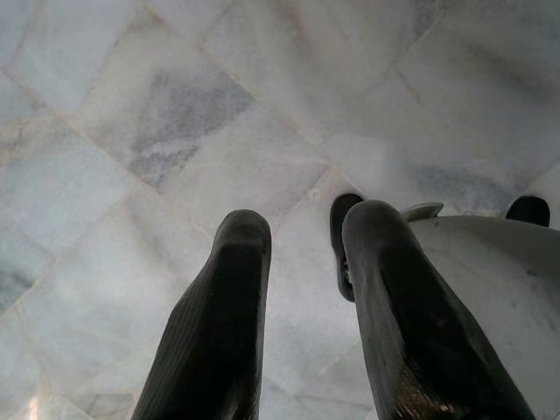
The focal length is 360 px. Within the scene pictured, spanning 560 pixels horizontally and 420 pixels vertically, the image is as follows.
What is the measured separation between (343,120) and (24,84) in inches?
23.11

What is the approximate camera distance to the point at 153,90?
638 millimetres

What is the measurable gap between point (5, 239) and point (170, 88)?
1.448 ft

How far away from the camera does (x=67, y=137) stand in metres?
0.659

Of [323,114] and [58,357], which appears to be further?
[58,357]

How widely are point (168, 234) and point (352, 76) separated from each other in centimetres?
43.8

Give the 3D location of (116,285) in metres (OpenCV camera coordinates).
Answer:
(-0.322, 0.150, 0.691)

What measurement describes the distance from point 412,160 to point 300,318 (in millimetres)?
352

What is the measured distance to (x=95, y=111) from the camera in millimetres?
650

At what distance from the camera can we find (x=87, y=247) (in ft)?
2.246

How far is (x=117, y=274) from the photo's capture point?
0.688 m

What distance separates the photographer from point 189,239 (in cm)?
66.8

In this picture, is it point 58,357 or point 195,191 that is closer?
point 195,191

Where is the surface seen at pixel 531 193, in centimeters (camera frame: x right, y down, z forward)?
(43.8, -2.6, 62.1)

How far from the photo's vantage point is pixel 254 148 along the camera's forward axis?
2.093 feet

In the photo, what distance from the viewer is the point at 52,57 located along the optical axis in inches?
25.36

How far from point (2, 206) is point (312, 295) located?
2.037 ft

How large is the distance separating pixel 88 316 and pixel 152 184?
0.300 m

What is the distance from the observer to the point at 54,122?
65.8 centimetres

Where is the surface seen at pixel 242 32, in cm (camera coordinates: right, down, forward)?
(-6.9, -30.7, 61.8)
